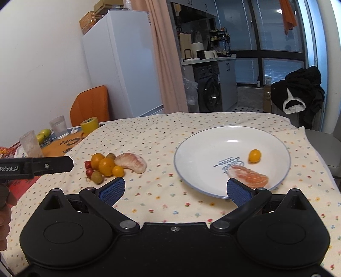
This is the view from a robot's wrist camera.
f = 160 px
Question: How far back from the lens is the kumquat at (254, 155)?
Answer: 26.0 cm.

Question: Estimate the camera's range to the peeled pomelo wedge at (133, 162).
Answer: 32.8 cm.

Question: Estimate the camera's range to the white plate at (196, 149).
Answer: 32.2 cm.

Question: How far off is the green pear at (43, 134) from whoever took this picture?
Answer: 67.1 cm.

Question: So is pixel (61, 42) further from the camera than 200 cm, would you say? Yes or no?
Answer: No.

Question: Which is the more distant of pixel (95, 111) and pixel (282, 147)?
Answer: Pixel (95, 111).

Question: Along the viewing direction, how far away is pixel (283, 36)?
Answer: 163.6 cm.

